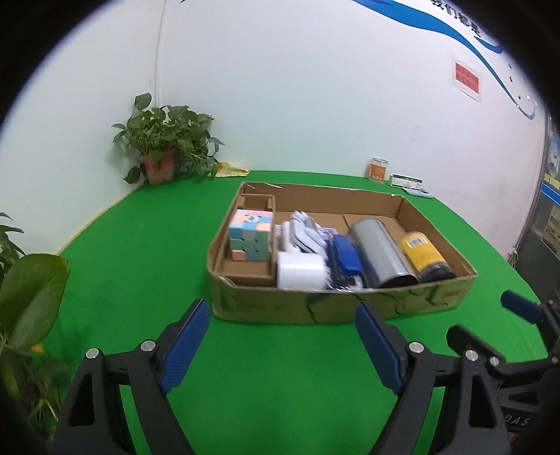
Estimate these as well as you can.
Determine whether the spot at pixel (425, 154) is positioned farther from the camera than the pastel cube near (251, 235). yes
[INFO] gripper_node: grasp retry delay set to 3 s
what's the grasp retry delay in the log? It's set to 3 s
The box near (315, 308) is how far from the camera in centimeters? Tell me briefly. Maybe 26.8 centimetres.
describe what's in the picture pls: An open cardboard box of assorted items sits on a green tabletop, with a potted plant behind it and black and blue gripper fingers in the foreground.
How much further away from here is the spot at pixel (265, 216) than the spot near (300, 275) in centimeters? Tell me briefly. Around 8.2 centimetres deeper.
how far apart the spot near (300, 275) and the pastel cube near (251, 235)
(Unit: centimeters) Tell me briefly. Roughly 9.6 centimetres in a straight line.
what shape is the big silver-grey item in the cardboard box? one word Cylindrical
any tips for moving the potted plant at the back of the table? Hold it by the pot and keep it upright so the leaves don't get crushed or soil spilled.
